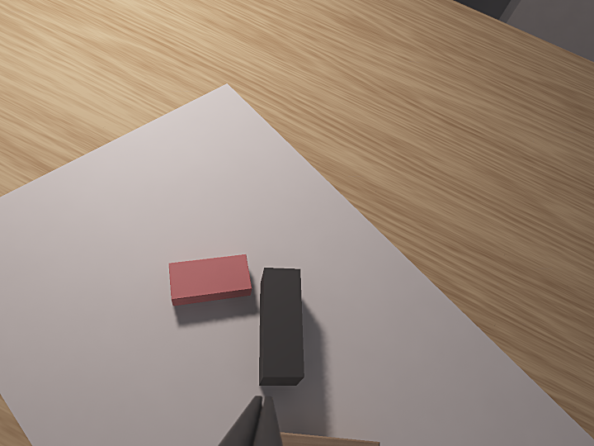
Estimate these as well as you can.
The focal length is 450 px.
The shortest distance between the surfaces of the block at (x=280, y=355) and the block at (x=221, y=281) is 9mm.
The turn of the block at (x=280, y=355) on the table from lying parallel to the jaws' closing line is 86 degrees.
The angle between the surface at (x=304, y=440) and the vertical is 88 degrees.
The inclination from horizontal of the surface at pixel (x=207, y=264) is 0 degrees.
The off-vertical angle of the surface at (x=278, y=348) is 90 degrees.
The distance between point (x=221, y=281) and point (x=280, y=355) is 89mm.
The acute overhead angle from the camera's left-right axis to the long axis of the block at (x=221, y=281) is 12 degrees.
